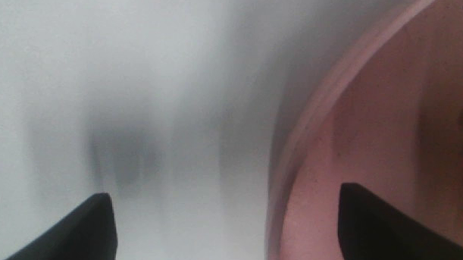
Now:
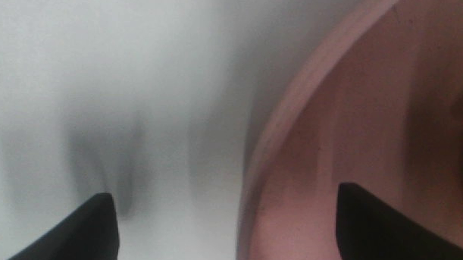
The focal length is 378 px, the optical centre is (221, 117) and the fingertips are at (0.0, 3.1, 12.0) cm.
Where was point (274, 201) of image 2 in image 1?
[300, 201]
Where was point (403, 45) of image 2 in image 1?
[414, 60]
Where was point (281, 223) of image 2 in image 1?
[306, 222]
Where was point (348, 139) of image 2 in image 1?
[366, 144]
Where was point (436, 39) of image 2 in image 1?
[442, 54]
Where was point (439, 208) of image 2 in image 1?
[449, 208]
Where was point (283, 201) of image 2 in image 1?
[306, 202]
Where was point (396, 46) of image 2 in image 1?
[408, 61]
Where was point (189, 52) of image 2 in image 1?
[220, 62]
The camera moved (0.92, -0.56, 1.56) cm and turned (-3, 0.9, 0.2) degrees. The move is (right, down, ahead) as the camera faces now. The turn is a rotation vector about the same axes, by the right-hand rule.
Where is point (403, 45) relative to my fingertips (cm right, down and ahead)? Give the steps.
Same point in image 1: (414, 60)
Lens distortion: small
Corrected for the turn = (414, 60) rotated by (3, -0.9, -0.2) degrees = (408, 39)
Shift in y = 39 − 45 = -6 px, too small to triangulate
Depth by eye ≈ 12.7 cm
Right of the camera = (x − centre x) × depth / focal length = (403 − 221) × 12.7 / 378 = 6.1 cm
Down from the camera = (y − centre y) × depth / focal length = (45 − 117) × 12.7 / 378 = -2.4 cm
Offset = (right, down, depth) − fingertips = (6.1, -2.4, 12.7) − (0.0, 3.1, 12.0) = (6.1, -5.5, 0.7) cm
If I closed now, would that point be between the fingertips? no
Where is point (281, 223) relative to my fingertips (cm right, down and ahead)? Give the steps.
Same point in image 1: (306, 222)
Lens distortion: small
Corrected for the turn = (306, 222) rotated by (3, -0.9, -0.2) degrees = (299, 200)
Shift in y = 200 − 223 = -23 px
Pixels from centre = 200 − 117 = 83 px
Depth = (focal length × move down − pixels from centre × move ahead) / shift = (378 × (-0.56) − 83 × 1.56) / (-23) = (-211.68 − 129.48) / (-23) = -341.16 / (-23) = 14.8 cm
Right of the camera = (x − centre x) × depth / focal length = (281 − 221) × 14.8 / 378 = 2.3 cm
Down from the camera = (y − centre y) × depth / focal length = (223 − 117) × 14.8 / 378 = 4.2 cm
Offset = (right, down, depth) − fingertips = (2.3, 4.2, 14.8) − (0.0, 3.1, 12.0) = (2.3, 1.1, 2.8) cm
If I closed now, would that point be between the fingertips? no
